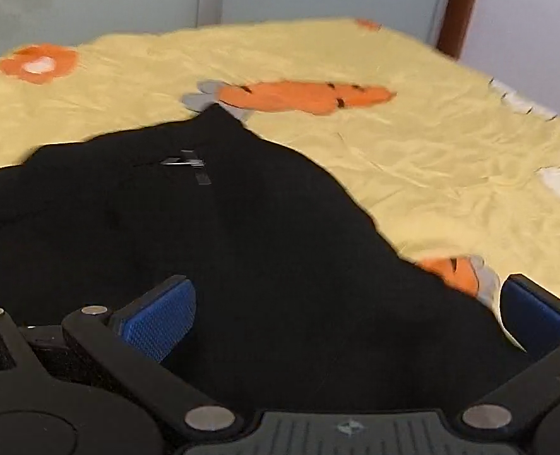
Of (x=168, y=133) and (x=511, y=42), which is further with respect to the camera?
(x=511, y=42)

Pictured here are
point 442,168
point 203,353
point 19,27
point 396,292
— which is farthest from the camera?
point 19,27

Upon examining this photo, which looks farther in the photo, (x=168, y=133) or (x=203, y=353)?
(x=168, y=133)

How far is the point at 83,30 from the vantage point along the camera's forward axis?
2.211 ft

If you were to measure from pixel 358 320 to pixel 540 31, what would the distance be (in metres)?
1.133

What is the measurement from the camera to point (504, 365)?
231 mm

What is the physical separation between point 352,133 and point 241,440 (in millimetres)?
377

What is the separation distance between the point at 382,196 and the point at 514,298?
0.234m

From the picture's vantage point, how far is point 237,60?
49.9 cm

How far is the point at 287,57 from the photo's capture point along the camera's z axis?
524mm

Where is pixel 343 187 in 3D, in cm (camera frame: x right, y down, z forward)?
(4.5, -2.9, 33.6)

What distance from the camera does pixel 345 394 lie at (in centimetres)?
21.1

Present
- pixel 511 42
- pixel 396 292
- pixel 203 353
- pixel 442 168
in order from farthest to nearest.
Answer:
1. pixel 511 42
2. pixel 442 168
3. pixel 396 292
4. pixel 203 353

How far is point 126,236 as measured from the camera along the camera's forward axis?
0.875 ft

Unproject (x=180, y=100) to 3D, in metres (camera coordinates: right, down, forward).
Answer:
(-0.093, -0.113, 0.418)

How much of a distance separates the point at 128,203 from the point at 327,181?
0.138 meters

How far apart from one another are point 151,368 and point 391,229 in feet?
0.867

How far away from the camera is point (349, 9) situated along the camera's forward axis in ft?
3.425

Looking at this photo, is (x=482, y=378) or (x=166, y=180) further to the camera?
(x=166, y=180)

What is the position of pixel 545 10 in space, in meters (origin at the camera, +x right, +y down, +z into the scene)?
(0.671, -0.548, 0.977)

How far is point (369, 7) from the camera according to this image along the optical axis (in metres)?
1.079

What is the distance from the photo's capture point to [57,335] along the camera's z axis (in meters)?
0.092

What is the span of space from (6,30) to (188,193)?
1.750 feet
